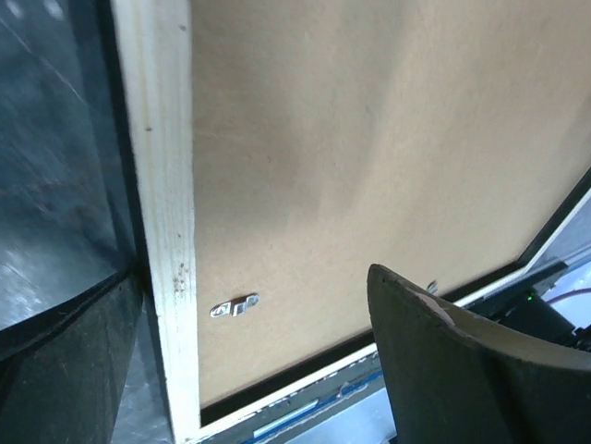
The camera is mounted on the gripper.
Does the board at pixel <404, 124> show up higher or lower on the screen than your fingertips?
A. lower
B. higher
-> B. higher
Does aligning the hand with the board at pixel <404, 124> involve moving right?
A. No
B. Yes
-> B. Yes
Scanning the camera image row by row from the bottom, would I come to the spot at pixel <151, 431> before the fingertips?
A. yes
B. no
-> A. yes
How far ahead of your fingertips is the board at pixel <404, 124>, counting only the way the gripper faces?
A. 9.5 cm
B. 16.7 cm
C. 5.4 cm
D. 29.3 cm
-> C. 5.4 cm
